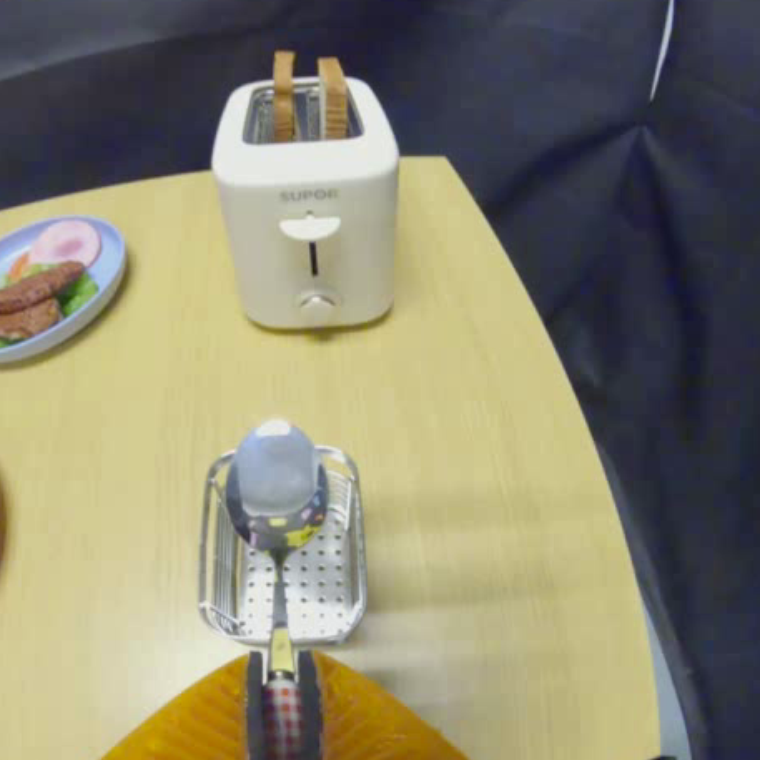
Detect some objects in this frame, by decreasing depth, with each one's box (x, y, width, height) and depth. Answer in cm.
bread slice: [318, 57, 31, 83], 32.4 cm
white toaster: [211, 76, 188, 253], 32.4 cm

